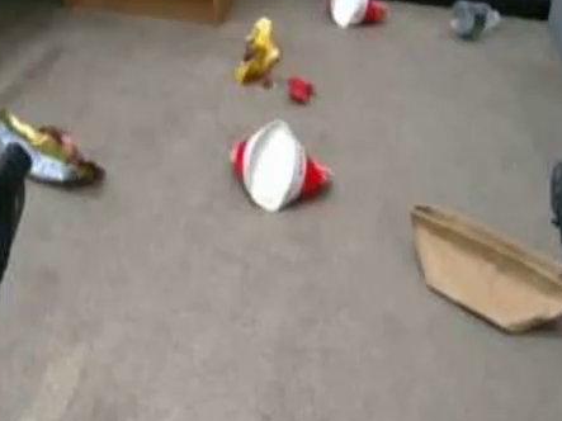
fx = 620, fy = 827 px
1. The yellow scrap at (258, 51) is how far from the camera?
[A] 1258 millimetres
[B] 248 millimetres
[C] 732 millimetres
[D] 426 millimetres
A
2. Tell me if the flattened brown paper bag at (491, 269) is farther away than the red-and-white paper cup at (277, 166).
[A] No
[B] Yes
A
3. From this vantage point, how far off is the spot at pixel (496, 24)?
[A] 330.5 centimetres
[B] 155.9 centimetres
B
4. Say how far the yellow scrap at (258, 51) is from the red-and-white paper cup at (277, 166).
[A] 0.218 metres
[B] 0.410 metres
B
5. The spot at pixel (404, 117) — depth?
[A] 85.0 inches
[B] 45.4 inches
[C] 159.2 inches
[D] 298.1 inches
B
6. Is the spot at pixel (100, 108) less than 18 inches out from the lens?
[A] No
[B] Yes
A
